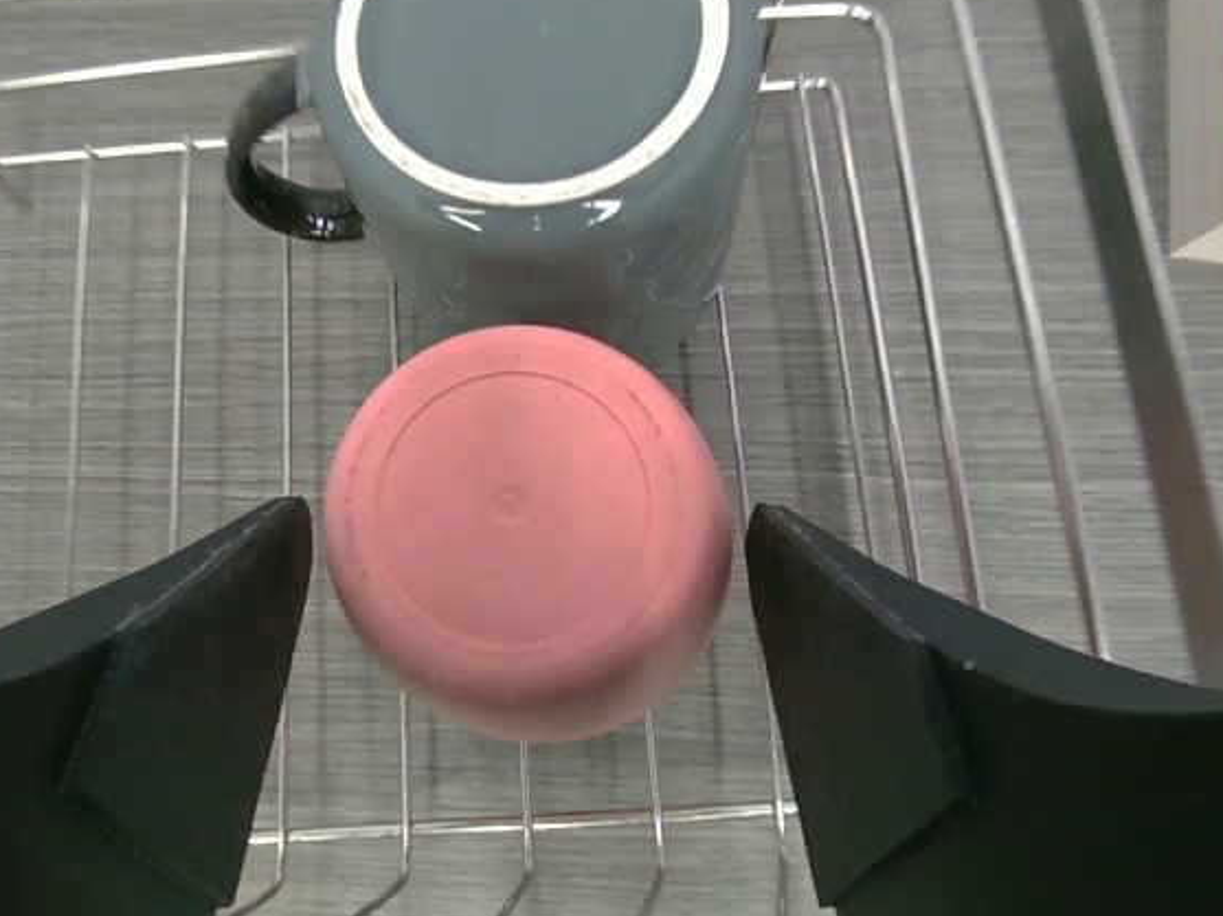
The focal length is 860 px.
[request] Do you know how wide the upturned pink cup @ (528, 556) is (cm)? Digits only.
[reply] 5.3
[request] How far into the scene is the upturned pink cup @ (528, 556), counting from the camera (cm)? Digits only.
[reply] 11.1
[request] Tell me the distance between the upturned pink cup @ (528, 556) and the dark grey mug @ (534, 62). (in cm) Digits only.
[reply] 9.0
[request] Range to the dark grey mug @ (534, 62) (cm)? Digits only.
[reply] 15.1
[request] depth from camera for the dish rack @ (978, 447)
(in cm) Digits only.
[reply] 24.5
